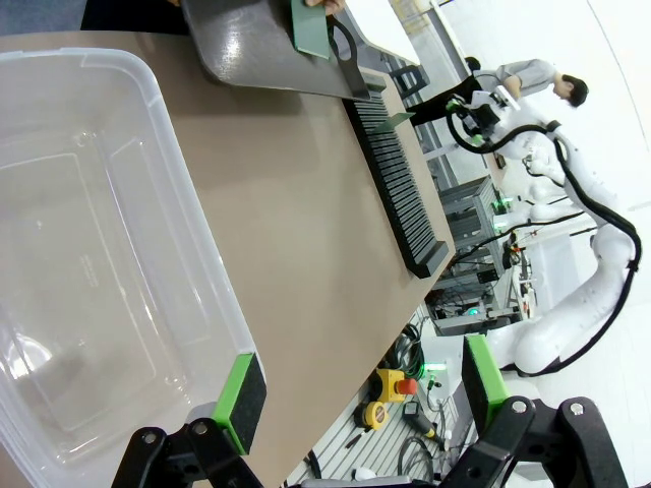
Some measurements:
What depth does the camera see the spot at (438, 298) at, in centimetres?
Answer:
Roughly 290.2 centimetres.
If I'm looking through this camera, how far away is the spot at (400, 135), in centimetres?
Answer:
It's about 94.4 centimetres away.
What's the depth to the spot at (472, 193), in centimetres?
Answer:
242.0 centimetres from the camera.
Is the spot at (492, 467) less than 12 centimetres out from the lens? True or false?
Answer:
true
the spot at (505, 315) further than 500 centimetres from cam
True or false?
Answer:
false
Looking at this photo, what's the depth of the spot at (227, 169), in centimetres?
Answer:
45.6 centimetres or so.
